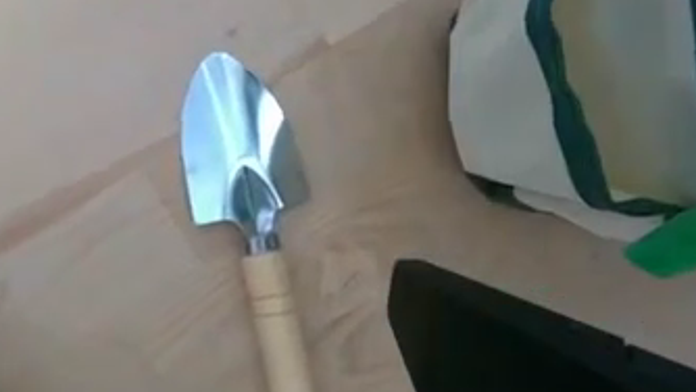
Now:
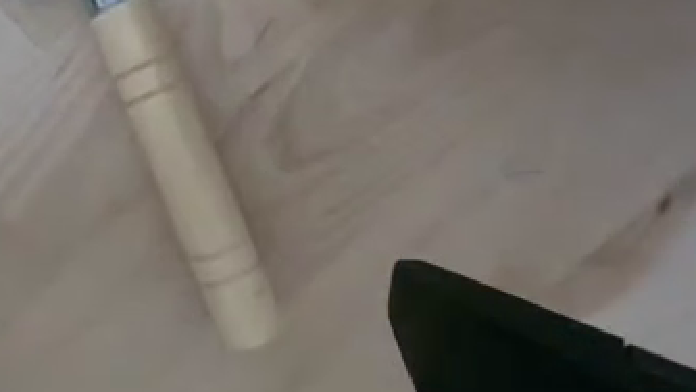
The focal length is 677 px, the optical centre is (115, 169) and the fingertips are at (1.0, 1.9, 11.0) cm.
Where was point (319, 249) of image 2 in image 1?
out of view
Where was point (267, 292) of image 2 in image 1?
out of view
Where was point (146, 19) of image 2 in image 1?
[281, 267]
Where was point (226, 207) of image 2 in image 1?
out of view
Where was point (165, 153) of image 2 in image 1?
[276, 354]
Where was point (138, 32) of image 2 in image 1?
[274, 275]
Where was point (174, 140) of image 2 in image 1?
[283, 347]
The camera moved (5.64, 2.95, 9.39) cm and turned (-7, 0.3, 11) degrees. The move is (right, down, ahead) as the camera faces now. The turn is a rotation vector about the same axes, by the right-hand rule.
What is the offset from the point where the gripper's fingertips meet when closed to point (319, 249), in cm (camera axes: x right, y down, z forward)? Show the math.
Same point in image 1: out of view, so can't triangulate
Depth by eye ≈ 18.1 cm
Right of the camera = (x - centre x) * depth / focal length = (319 - 115) * 18.1 / 677 = 5.5 cm
Down from the camera = (y - centre y) * depth / focal length = (249 - 169) * 18.1 / 677 = 2.1 cm
From the fingertips = (right, down, depth) - fingertips = (5.5, 2.1, 18.1) - (1.0, 1.9, 11.0) = (4.5, 0.2, 7.1) cm
Between the fingers? no
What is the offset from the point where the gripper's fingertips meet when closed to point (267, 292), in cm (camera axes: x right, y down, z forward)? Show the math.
Same point in image 1: out of view, so can't triangulate
Depth by eye ≈ 17.5 cm
Right of the camera = (x - centre x) * depth / focal length = (267 - 115) * 17.5 / 677 = 3.9 cm
Down from the camera = (y - centre y) * depth / focal length = (292 - 169) * 17.5 / 677 = 3.2 cm
From the fingertips = (right, down, depth) - fingertips = (3.9, 3.2, 17.5) - (1.0, 1.9, 11.0) = (2.9, 1.3, 6.5) cm
Between the fingers? no
